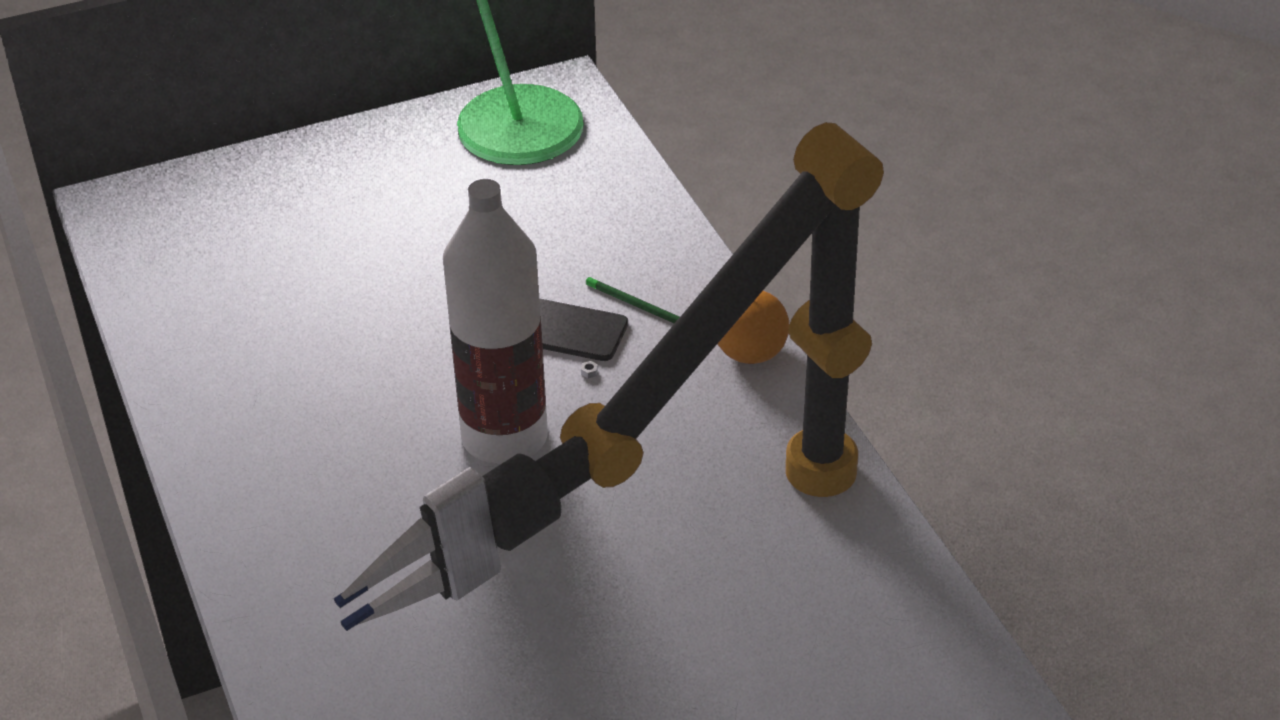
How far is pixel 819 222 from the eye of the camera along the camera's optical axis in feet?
5.71

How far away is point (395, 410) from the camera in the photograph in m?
2.07

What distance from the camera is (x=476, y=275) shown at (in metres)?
1.85

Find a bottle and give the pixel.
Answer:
(495,330)

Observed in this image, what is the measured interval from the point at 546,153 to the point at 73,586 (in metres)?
1.25

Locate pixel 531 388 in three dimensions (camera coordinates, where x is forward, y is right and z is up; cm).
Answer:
(196.1, -10.5, -2.8)

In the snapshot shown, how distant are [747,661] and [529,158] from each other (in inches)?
30.49

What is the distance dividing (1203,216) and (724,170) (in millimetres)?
908

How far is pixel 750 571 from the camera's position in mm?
1901

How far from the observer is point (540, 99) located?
2.44 meters

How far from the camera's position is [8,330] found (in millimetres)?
3601

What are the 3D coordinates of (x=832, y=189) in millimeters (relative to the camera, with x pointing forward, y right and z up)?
(1706, 163, 144)

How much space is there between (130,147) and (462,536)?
0.85 meters

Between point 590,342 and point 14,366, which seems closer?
point 590,342

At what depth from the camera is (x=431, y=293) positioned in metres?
2.20

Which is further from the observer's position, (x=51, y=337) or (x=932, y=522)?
(x=932, y=522)

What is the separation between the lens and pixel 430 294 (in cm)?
220.3

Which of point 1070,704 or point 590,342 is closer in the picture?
point 590,342
